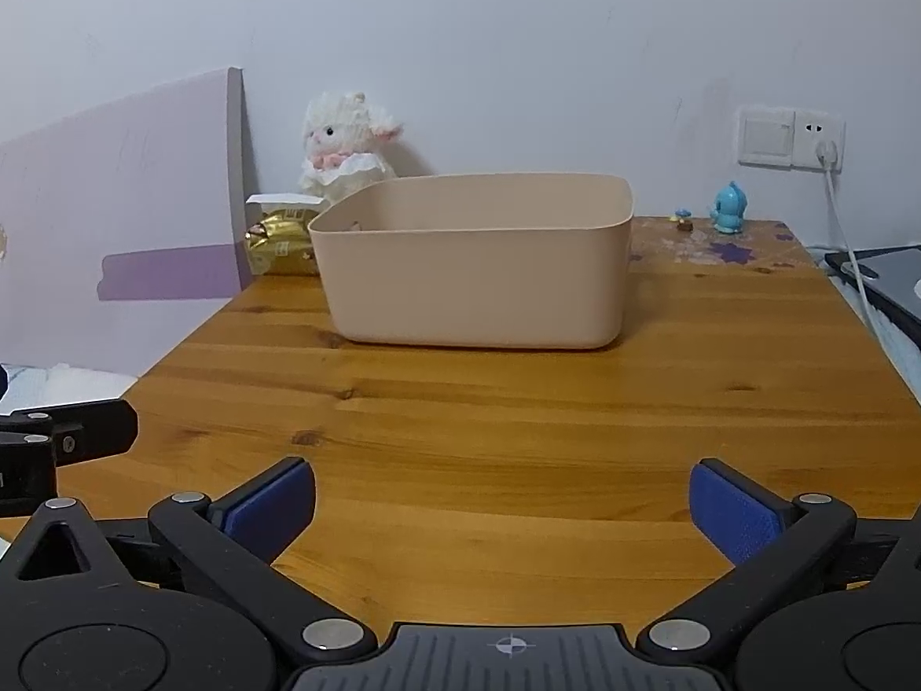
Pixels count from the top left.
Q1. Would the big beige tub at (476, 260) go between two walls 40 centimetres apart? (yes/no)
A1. yes

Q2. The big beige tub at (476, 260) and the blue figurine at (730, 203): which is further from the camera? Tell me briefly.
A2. the blue figurine

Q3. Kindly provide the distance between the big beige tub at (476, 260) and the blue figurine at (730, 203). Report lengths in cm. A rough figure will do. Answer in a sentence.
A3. It's about 46 centimetres.

